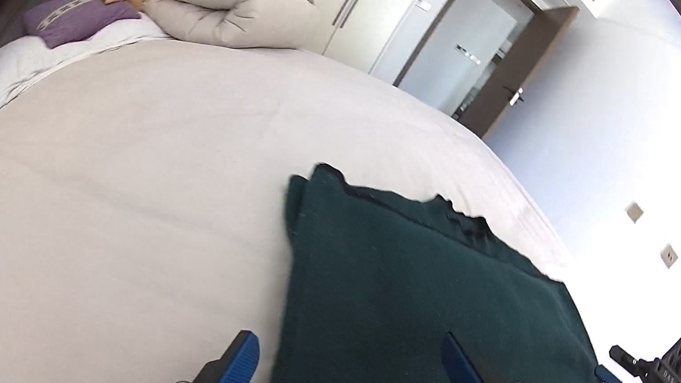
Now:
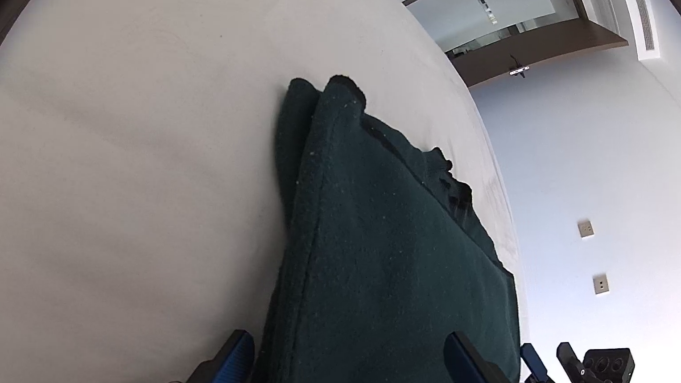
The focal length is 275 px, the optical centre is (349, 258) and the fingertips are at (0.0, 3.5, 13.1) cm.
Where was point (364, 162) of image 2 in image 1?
[349, 213]
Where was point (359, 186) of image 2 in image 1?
[347, 229]
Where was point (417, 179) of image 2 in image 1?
[417, 222]
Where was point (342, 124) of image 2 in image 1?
[324, 193]
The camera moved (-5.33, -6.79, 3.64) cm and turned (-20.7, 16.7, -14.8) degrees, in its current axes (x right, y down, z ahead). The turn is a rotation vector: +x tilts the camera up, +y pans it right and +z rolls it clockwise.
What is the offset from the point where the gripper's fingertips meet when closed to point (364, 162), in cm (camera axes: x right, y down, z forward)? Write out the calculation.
Match in image 1: (349, 213)
Lens distortion: small
Without the rotation = (349, 213) rotated by (20.7, -16.7, 14.8) degrees = (289, 86)
Shift in y = 86 - 162 = -76 px
Pixels from centre = 86 - 258 = -172 px
Depth = (focal length * move down - pixels from centre * move ahead) / shift = (275 * (-6.79) - (-172) * 3.64) / (-76) = (-1867.25 - (-626.08)) / (-76) = -1241.17 / (-76) = 16.3 cm
Right of the camera ≈ 0.9 cm
Down from the camera ≈ -6.0 cm
Offset = (right, down, depth) - fingertips = (0.9, -6.0, 16.3) - (0.0, 3.5, 13.1) = (0.9, -9.5, 3.2) cm
Would the fingertips close on that exact spot? no
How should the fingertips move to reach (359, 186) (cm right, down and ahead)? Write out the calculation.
Match in image 1: (347, 229)
Lens distortion: small
Without the rotation = (347, 229) rotated by (20.7, -16.7, 14.8) degrees = (283, 105)
Shift in y = 105 - 186 = -81 px
Pixels from centre = 105 - 258 = -153 px
Depth = (focal length * move down - pixels from centre * move ahead) / shift = (275 * (-6.79) - (-153) * 3.64) / (-81) = (-1867.25 - (-556.92)) / (-81) = -1310.33 / (-81) = 16.2 cm
Right of the camera ≈ 0.6 cm
Down from the camera ≈ -4.4 cm
Offset = (right, down, depth) - fingertips = (0.6, -4.4, 16.2) - (0.0, 3.5, 13.1) = (0.6, -7.9, 3.1) cm
Would the fingertips close on that exact spot? no
